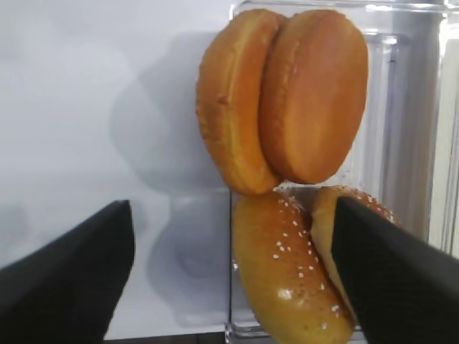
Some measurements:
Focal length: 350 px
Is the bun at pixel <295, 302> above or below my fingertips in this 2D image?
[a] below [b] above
a

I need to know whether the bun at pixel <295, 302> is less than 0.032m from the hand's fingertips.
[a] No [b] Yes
a

